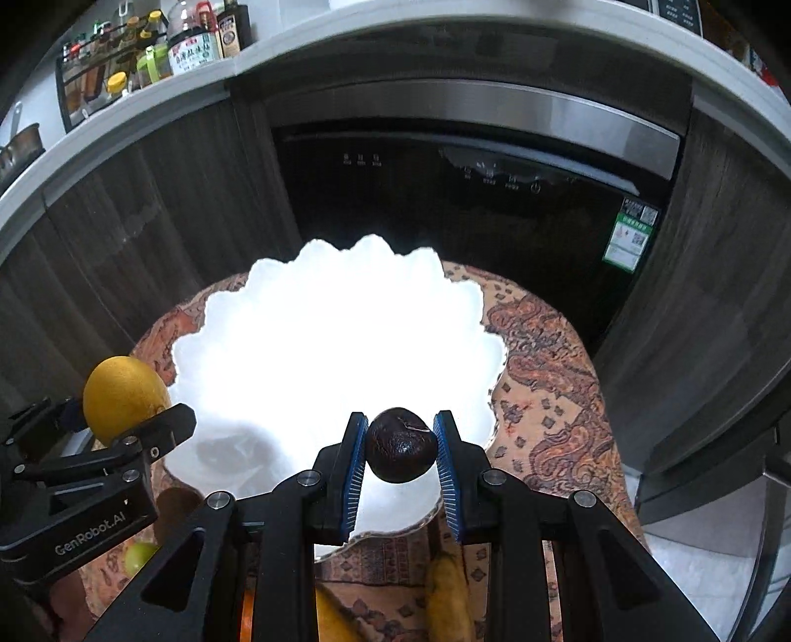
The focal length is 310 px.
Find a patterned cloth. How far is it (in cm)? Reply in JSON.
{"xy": [539, 376], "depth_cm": 25.9}
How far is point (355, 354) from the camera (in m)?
0.284
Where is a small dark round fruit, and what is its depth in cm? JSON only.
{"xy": [402, 451], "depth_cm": 10.5}
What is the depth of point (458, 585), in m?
0.142
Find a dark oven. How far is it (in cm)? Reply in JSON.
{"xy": [470, 188], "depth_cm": 33.5}
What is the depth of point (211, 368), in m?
0.252
